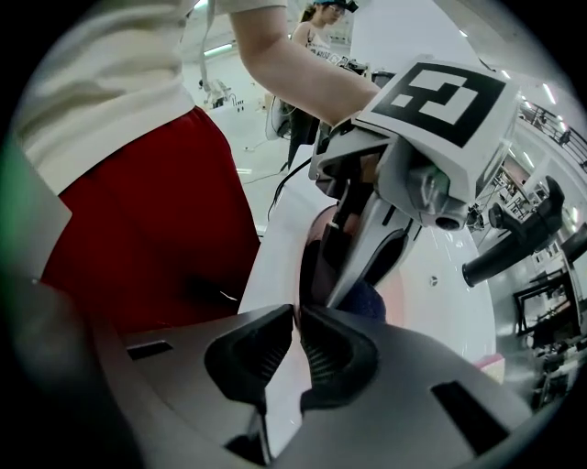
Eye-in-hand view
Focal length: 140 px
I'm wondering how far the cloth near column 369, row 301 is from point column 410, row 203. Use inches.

3.3 in.

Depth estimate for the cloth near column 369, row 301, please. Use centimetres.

9.8 cm.

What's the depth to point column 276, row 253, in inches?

7.6 in.

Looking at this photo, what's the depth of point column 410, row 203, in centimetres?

8.8 cm.

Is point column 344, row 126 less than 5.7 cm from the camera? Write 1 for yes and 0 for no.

0

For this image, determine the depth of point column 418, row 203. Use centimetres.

8.4 cm.

